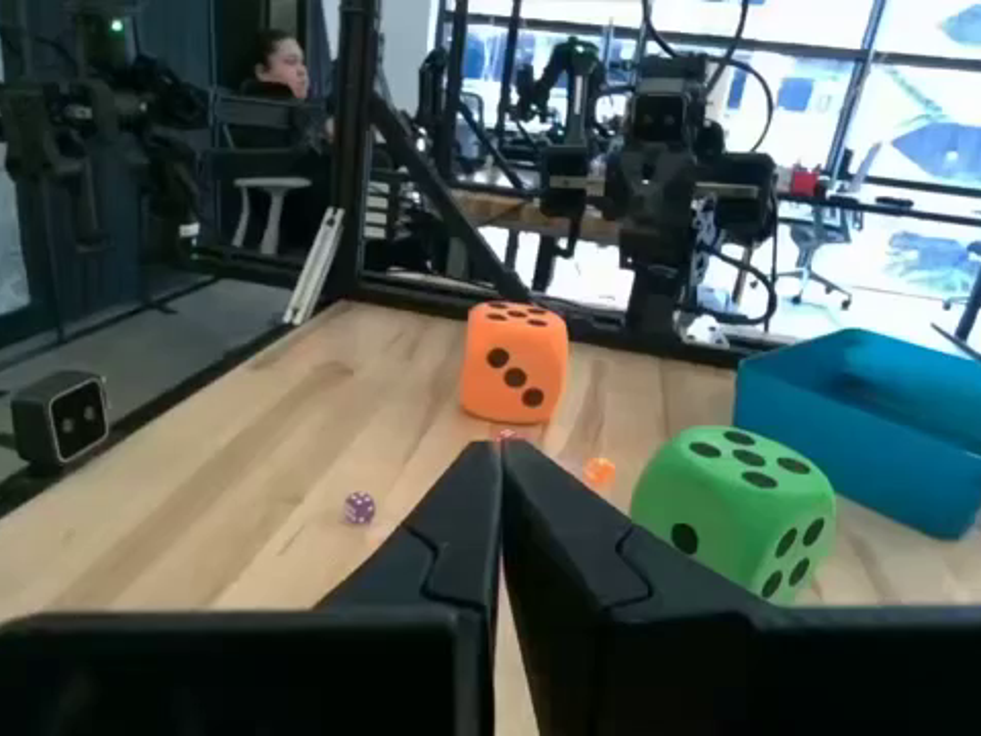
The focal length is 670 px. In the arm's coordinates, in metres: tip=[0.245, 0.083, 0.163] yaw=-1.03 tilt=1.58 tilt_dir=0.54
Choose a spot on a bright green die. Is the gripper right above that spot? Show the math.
Bright green die: pixel (730, 493)
Where the gripper would land: below the picture
Error right in the picture ≈ 0.135 m
Error up in the picture ≈ 0.186 m
Picture right, in the arm's axes = (cos(yaw), sin(yaw)) = (cos(-1.03), sin(-1.03)) = (0.515, -0.857)
Picture up, in the arm's axes = (-sin(yaw), cos(yaw)) = (0.857, 0.515)
Move = error right * picture right + error up * picture up = 0.135 * (0.515, -0.857) + 0.186 * (0.857, 0.515) = (0.229, -0.020) m
Goal = tip + move = (0.245, 0.083) + (0.229, -0.020) = (0.474, 0.063) m
Length of the move = sqrt(0.229^2 + (-0.020)^2) = 0.230 m
Lined up (within 0.02 m)? 0.230 >= 0.02, so no
